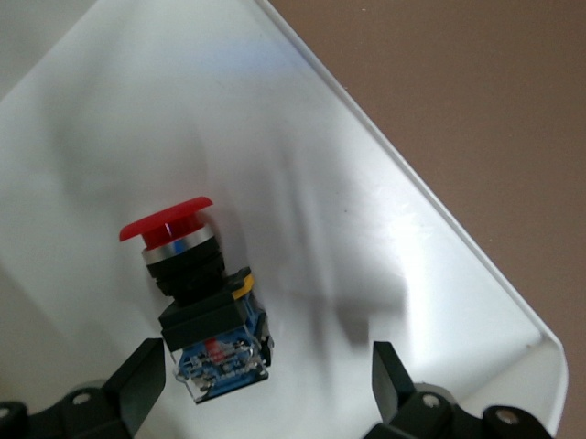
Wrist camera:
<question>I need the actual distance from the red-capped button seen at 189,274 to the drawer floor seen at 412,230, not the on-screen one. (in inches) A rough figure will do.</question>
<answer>4 in</answer>
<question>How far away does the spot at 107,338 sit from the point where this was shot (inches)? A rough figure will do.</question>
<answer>7 in</answer>
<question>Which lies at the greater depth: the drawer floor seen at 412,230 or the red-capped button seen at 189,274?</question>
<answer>The drawer floor</answer>
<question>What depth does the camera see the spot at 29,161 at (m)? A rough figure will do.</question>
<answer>0.17 m</answer>
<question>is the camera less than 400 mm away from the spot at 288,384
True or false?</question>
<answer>True</answer>
